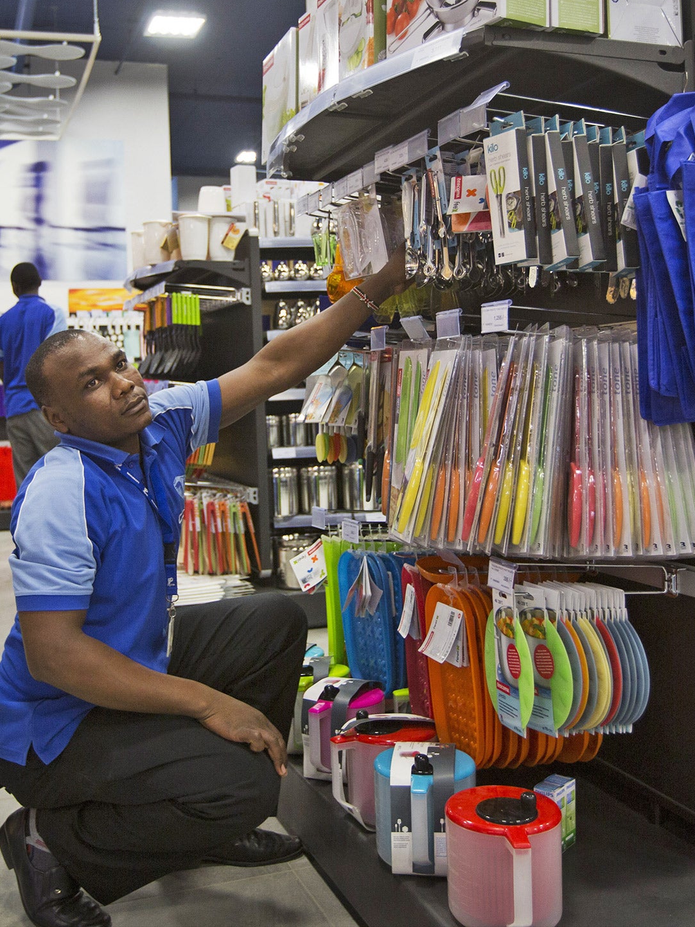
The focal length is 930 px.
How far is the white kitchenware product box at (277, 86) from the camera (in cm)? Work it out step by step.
Opposite edges: (294, 26), (264, 163)
Physical span ≈ 40.1 cm
Span in the image = √((294 − 264)² + (163 − 26)²) = 140 px
Depth = focal length × physical span ÷ span in the image = 930 × 40.1 ÷ 140 = 266.4 cm
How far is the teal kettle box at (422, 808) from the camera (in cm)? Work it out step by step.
Opposite edges: (424, 742), (424, 875)
Physical span ≈ 25.6 cm
Span in the image = 875 − 742 = 133 px
Depth = focal length × physical span ÷ span in the image = 930 × 25.6 ÷ 133 = 179.0 cm
